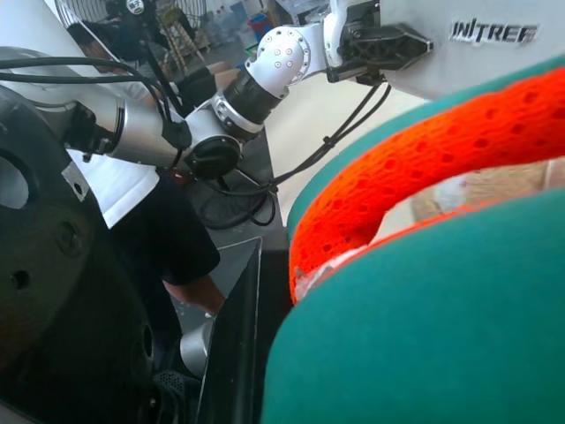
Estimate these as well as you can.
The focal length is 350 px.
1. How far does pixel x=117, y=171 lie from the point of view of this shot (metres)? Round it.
0.62 metres
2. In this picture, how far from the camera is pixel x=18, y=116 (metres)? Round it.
0.21 metres
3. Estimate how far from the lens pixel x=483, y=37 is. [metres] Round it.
0.20 metres
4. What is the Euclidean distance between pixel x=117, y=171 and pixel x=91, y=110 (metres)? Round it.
0.34 metres
